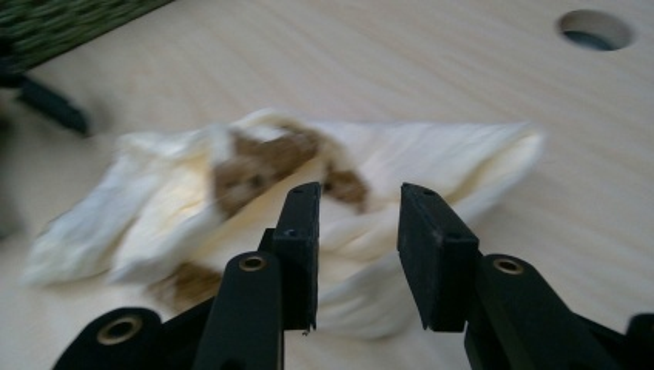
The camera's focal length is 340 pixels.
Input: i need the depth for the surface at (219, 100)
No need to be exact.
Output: ~24 cm.
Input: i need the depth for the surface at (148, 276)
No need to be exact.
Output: ~17 cm.
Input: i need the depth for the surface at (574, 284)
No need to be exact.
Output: ~15 cm.
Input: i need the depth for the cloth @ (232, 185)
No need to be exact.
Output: ~17 cm.
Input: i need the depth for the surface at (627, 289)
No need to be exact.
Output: ~15 cm.
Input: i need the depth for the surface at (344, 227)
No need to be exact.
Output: ~17 cm.
